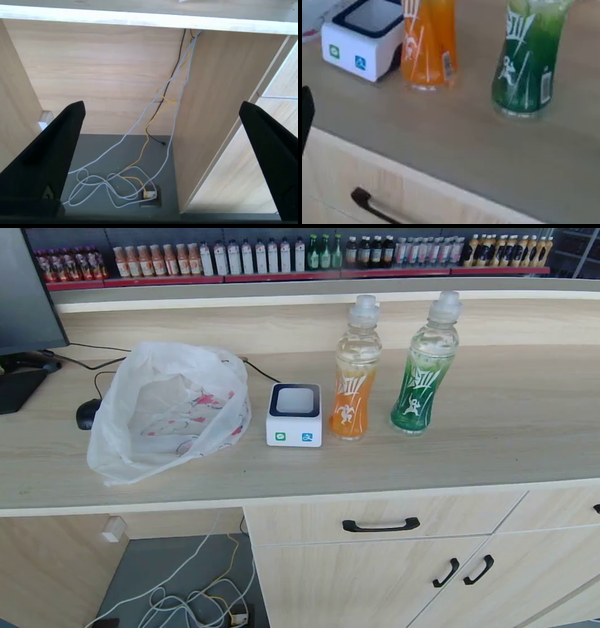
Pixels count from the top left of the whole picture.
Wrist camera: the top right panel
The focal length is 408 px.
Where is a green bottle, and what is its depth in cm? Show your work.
Position in the image: (535, 14)
Edge pixels: (509, 0), (568, 9)
Size in the image = sqrt((568 - 509)**2 + (9 - 0)**2) = 60 px
Real size ~ 5.7 cm
Distance from the camera = focal length * real size / size in the image = 408 * 5.7 / 60 = 38.8 cm
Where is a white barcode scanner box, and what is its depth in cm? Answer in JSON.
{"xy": [361, 36], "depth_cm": 50.7}
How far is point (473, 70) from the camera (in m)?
0.572
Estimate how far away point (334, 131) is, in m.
0.478
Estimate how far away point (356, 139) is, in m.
0.469
